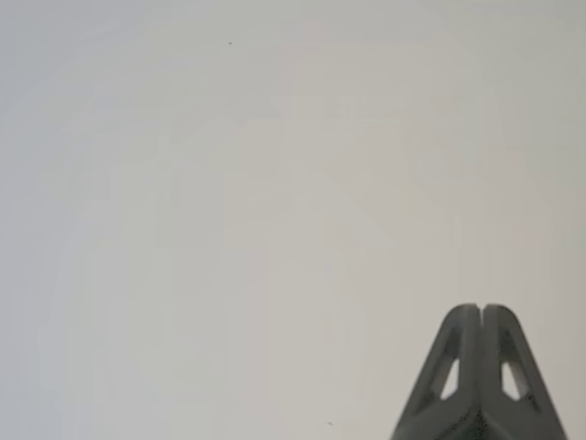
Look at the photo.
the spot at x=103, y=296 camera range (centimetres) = 73.3
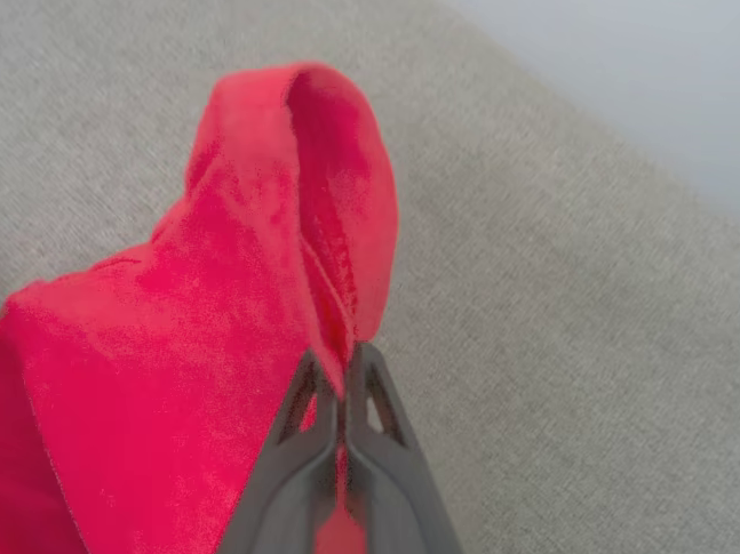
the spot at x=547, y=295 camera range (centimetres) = 24.3
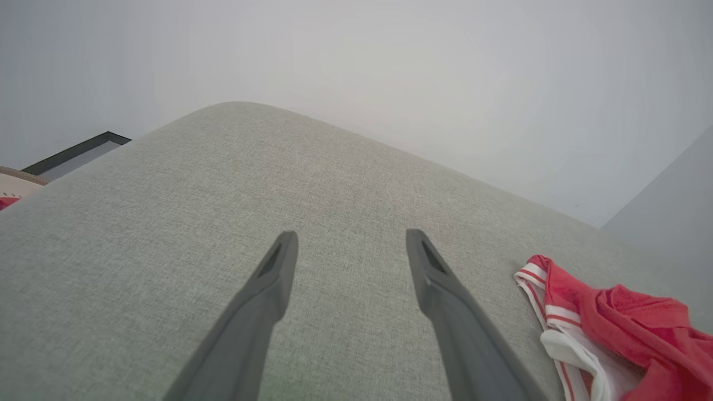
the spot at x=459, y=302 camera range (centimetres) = 7.0
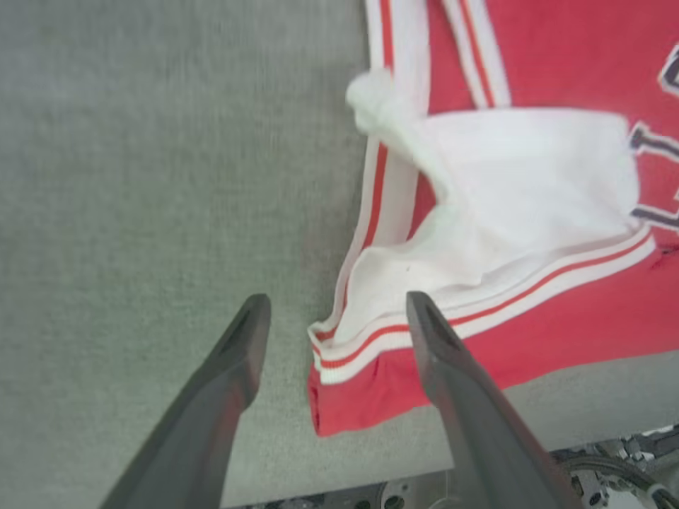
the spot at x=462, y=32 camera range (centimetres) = 12.7
